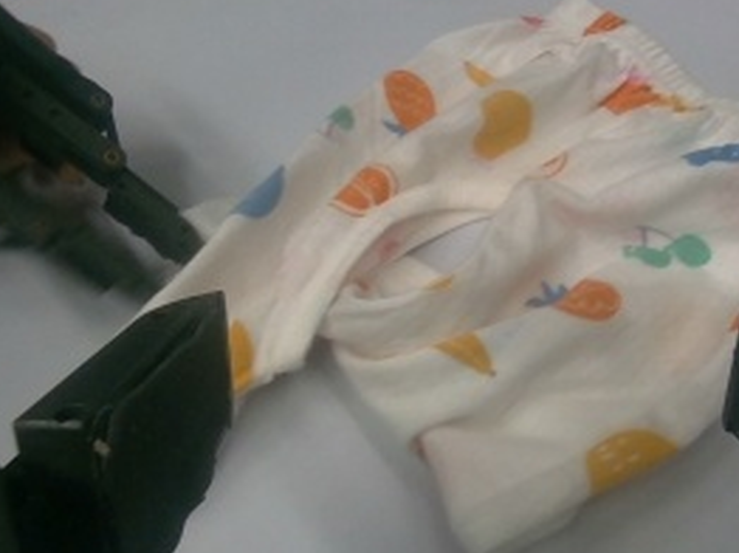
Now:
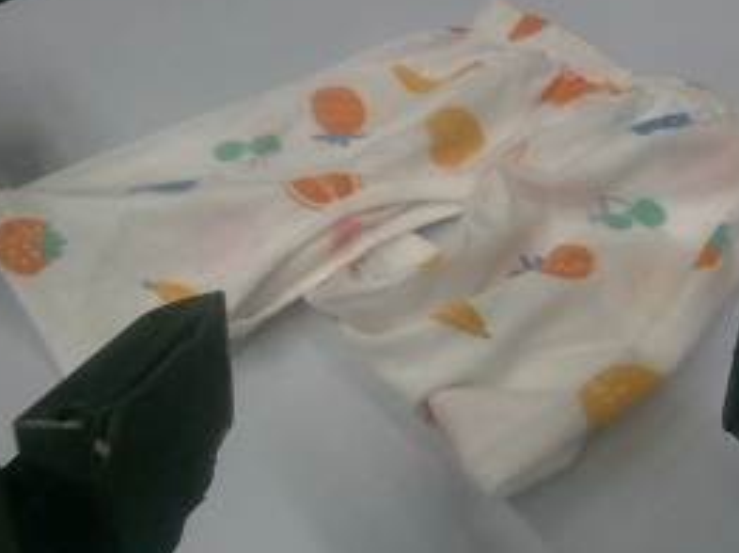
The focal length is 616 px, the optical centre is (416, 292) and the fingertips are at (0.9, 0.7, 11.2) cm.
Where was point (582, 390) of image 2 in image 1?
[589, 453]
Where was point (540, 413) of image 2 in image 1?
[539, 472]
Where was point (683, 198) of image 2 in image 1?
[734, 239]
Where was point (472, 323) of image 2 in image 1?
[477, 357]
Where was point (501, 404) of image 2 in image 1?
[498, 453]
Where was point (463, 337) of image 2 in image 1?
[466, 372]
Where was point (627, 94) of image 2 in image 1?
[692, 113]
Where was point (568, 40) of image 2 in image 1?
[644, 44]
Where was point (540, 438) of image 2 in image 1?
[537, 502]
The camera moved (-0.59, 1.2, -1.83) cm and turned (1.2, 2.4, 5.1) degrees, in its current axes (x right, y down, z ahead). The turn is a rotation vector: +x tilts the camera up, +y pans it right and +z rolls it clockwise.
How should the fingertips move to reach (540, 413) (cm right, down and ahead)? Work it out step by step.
Match in image 1: (539, 472)
Lens distortion: small
Corrected for the turn = (539, 472) rotated by (-1.2, -2.4, -5.1) degrees = (529, 474)
Parallax in y = 474 − 413 = 61 px
Pixels from centre = 474 − 292 = 182 px
Depth = (focal length × move down − pixels from centre × move ahead) ÷ parallax = (616 × 1.2 − 182 × (-1.83)) ÷ 61 = (739.2 − (-333.06)) ÷ 61 = 1072.26 ÷ 61 = 17.6 cm
Right of the camera = (x − centre x) × depth ÷ focal length = (540 − 416) × 17.6 ÷ 616 = 3.5 cm
Down from the camera = (y − centre y) × depth ÷ focal length = (413 − 292) × 17.6 ÷ 616 = 3.5 cm
From the fingertips = (right, down, depth) − fingertips = (3.5, 3.5, 17.6) − (0.9, 0.7, 11.2) = (2.6, 2.8, 6.4) cm
Between the fingers? no
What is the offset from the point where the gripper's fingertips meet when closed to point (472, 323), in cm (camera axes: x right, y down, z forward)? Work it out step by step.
Match in image 1: (477, 357)
Lens distortion: small
Corrected for the turn = (477, 357) rotated by (-1.2, -2.4, -5.1) degrees = (457, 365)
Parallax in y = 365 − 323 = 42 px
Pixels from centre = 365 − 292 = 73 px
Depth = (focal length × move down − pixels from centre × move ahead) ÷ parallax = (616 × 1.2 − 73 × (-1.83)) ÷ 42 = (739.2 − (-133.59)) ÷ 42 = 872.79 ÷ 42 = 20.8 cm
Right of the camera = (x − centre x) × depth ÷ focal length = (472 − 416) × 20.8 ÷ 616 = 1.9 cm
Down from the camera = (y − centre y) × depth ÷ focal length = (323 − 292) × 20.8 ÷ 616 = 1.0 cm
From the fingertips = (right, down, depth) − fingertips = (1.9, 1.0, 20.8) − (0.9, 0.7, 11.2) = (1.0, 0.3, 9.6) cm
Between the fingers? no
